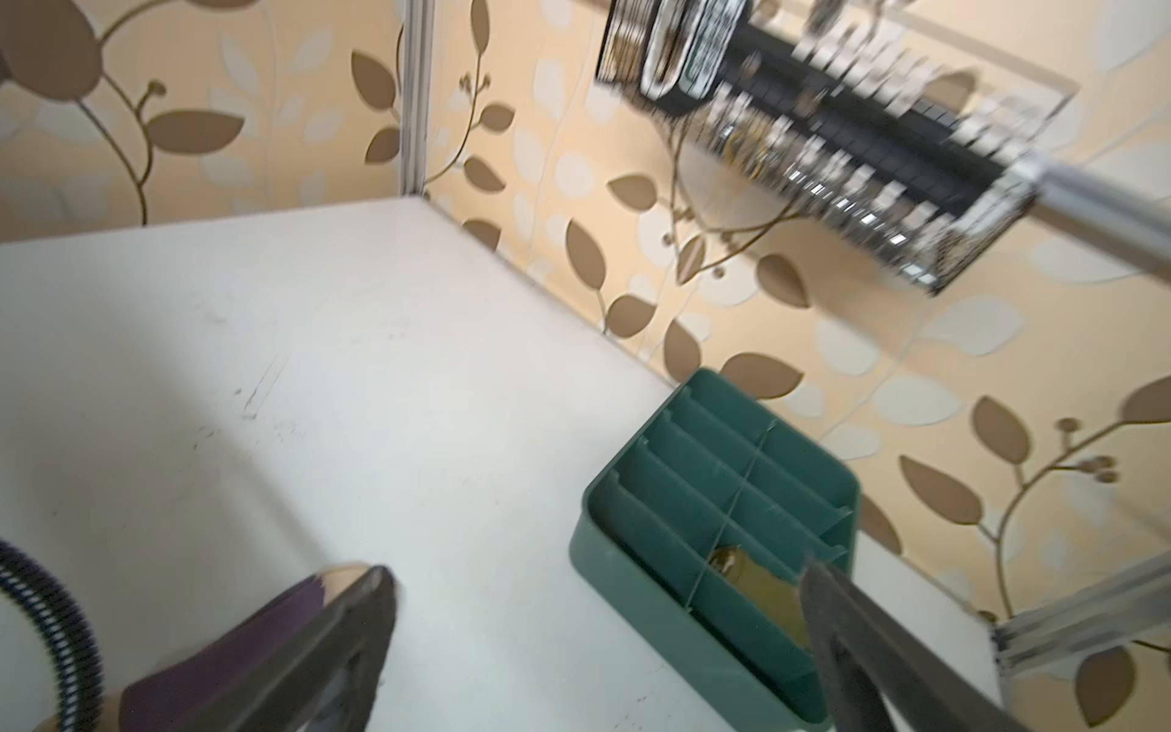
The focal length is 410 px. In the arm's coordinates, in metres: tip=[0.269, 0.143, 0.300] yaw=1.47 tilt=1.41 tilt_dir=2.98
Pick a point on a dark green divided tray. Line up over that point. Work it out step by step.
Dark green divided tray: pixel (717, 476)
Going straight down, the gripper lands: below the picture
Offset right in the picture ≈ 0.225 m
Offset up in the picture ≈ 0.248 m
Picture right, in the arm's axes = (cos(yaw), sin(yaw)) = (cos(1.47), sin(1.47)) = (0.101, 0.995)
Picture up, in the arm's axes = (-sin(yaw), cos(yaw)) = (-0.995, 0.101)
Move = offset right · picture right + offset up · picture up = 0.225 · (0.101, 0.995) + 0.248 · (-0.995, 0.101) = (-0.224, 0.249) m
New position = tip + move = (0.269, 0.143) + (-0.224, 0.249) = (0.045, 0.392) m
Distance to move = √((-0.224)² + 0.249²) = 0.335 m
Lined up before moving (within 0.02 m)? 0.335 ≥ 0.02, so no
